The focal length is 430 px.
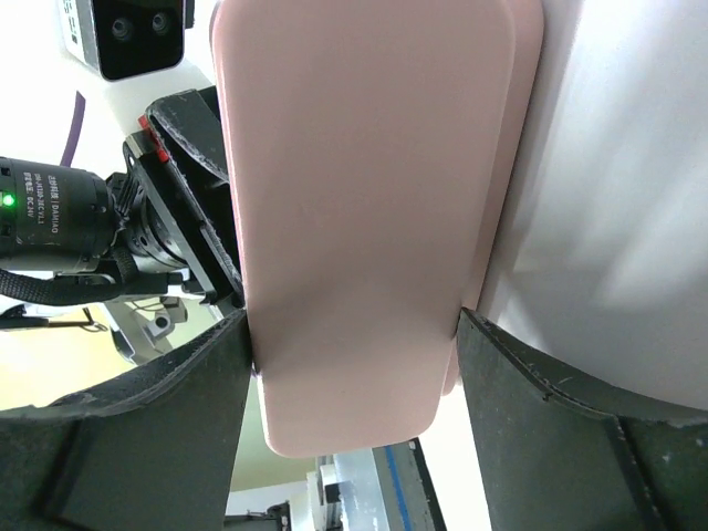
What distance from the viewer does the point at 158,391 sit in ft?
0.26

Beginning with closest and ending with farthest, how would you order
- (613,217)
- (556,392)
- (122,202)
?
(556,392) < (613,217) < (122,202)

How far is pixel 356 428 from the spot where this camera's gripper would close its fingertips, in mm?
47

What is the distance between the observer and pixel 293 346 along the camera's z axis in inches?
5.37

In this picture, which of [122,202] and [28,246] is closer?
[28,246]

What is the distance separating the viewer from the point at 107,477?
6.0 cm

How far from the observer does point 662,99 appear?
84 millimetres

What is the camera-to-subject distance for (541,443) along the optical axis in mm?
77

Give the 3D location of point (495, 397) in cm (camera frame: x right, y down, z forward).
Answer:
(3.2, 3.1, 10.3)

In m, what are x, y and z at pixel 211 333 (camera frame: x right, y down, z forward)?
(-0.040, 0.018, 0.116)

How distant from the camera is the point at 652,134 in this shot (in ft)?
0.28

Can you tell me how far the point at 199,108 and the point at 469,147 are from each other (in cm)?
12.2

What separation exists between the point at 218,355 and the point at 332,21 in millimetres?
80

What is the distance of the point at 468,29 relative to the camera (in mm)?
95

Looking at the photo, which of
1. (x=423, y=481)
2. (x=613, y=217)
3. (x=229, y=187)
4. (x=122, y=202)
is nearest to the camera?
(x=613, y=217)

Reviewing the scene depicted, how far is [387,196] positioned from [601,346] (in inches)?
2.57

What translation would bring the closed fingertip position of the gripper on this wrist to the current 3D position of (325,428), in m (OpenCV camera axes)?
(-0.011, 0.043, 0.012)

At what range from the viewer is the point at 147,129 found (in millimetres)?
186

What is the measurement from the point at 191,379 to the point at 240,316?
0.138 ft

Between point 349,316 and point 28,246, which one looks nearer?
point 349,316

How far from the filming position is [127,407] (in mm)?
68

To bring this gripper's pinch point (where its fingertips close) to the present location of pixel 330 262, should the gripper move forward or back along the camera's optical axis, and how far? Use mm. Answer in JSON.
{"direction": "back", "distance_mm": 28}

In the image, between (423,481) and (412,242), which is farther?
(423,481)

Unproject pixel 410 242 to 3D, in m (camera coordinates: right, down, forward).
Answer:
(0.015, -0.007, 0.123)

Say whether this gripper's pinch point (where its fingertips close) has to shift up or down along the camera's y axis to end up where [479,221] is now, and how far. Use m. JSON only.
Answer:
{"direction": "up", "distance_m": 0.030}

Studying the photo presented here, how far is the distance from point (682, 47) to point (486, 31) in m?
0.04

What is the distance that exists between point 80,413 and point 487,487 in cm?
9.5
